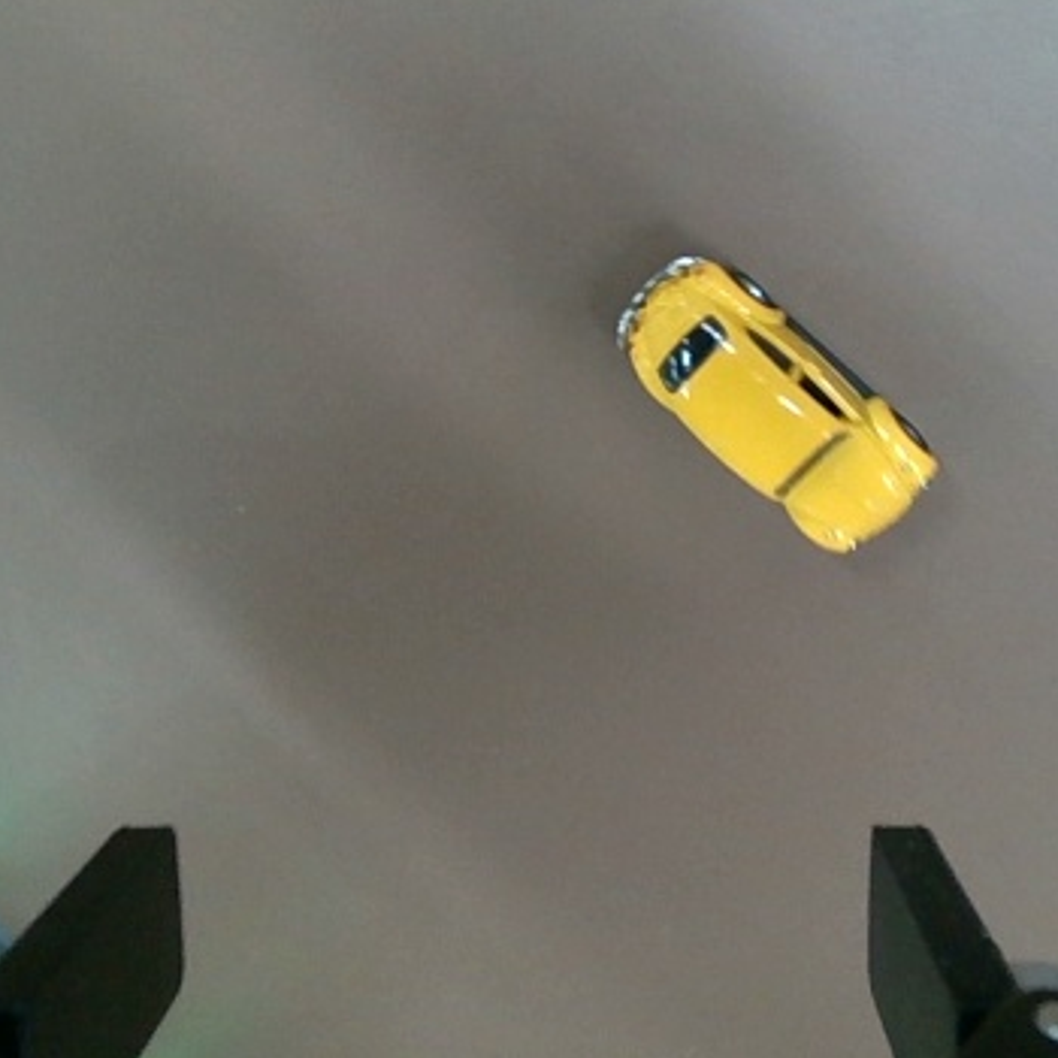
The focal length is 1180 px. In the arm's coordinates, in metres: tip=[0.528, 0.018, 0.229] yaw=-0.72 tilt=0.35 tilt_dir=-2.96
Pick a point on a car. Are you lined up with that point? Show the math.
Car: at (784, 406)
Where the gripper would land: (714, 376)
Gap right in the image ≈ 0.021 m
Gap up in the image ≈ -0.008 m
Image right, in the arm's axes = (cos(yaw), sin(yaw)) = (cos(-0.72), sin(-0.72)) = (0.752, -0.659)
Image up, in the arm's axes = (-sin(yaw), cos(yaw)) = (0.659, 0.752)
Move = gap right * image right + gap up * image up = 0.021 * (0.752, -0.659) + (-0.008) * (0.659, 0.752) = (0.011, -0.020) m
New position = tip + move = (0.528, 0.018) + (0.011, -0.020) = (0.539, -0.002) m
Length of the move = sqrt(0.011^2 + (-0.020)^2) = 0.023 m
Lined up (within 0.02 m)? 0.023 >= 0.02, so no
